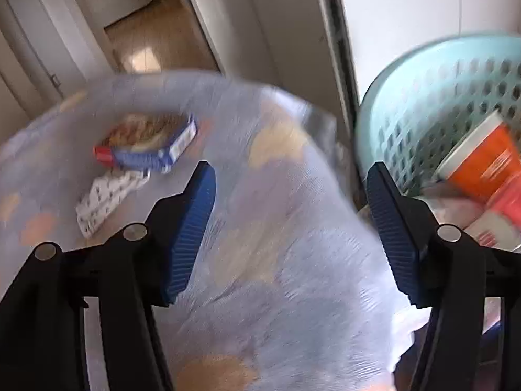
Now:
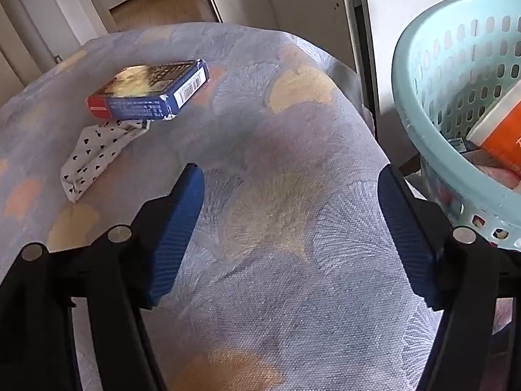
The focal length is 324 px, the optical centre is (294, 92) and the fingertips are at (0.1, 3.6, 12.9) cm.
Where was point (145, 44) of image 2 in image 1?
[141, 91]
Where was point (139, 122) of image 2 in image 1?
[141, 172]
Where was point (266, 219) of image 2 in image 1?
[246, 256]
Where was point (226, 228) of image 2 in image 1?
[215, 261]
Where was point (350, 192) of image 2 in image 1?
[310, 237]
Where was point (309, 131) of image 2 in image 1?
[280, 185]
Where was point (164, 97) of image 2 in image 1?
[161, 151]
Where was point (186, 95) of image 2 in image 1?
[180, 149]
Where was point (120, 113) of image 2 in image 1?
[124, 163]
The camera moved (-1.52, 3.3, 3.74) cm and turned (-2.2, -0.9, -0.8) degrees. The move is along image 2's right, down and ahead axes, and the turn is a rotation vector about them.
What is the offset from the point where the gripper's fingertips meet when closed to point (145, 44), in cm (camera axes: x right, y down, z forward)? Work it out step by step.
In image 1: (141, 91)
Lens distortion: too large to triangulate
Depth ≈ 32.1 cm
Right of the camera ≈ -16.2 cm
Down from the camera ≈ -5.2 cm
From the fingertips = (right, down, depth) − fingertips = (-16.2, -5.2, 32.1) − (0.1, 3.6, 12.9) = (-16.3, -8.8, 19.2) cm
Would the fingertips close on that exact spot? no
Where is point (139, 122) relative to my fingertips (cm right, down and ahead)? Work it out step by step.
In image 1: (141, 172)
Lens distortion: too large to triangulate
Depth ≈ 21.1 cm
Right of the camera ≈ -11.0 cm
Down from the camera ≈ 2.1 cm
From the fingertips = (right, down, depth) − fingertips = (-11.0, 2.1, 21.1) − (0.1, 3.6, 12.9) = (-11.1, -1.5, 8.2) cm
Would the fingertips close on that exact spot? no
